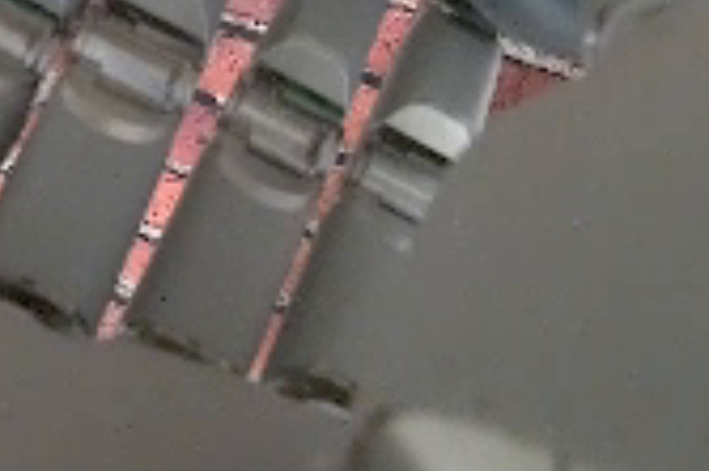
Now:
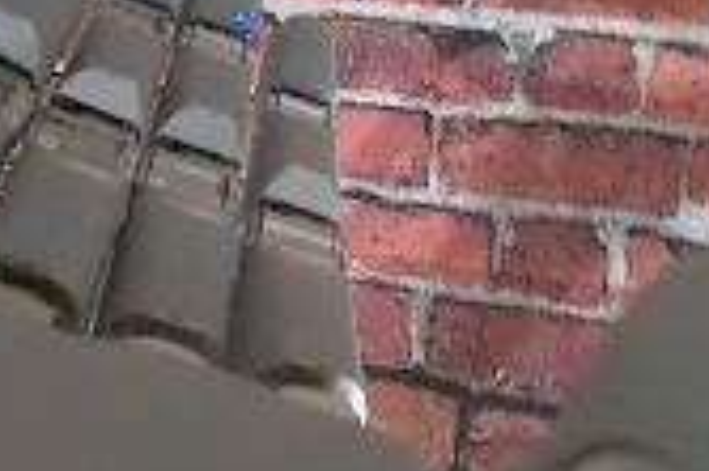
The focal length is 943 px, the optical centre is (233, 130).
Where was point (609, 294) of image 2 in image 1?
hidden
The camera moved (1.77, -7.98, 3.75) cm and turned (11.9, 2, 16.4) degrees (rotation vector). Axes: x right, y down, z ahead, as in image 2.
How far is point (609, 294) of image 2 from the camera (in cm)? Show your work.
Match in image 1: hidden, so can't triangulate
Estimated depth ≈ 70.3 cm
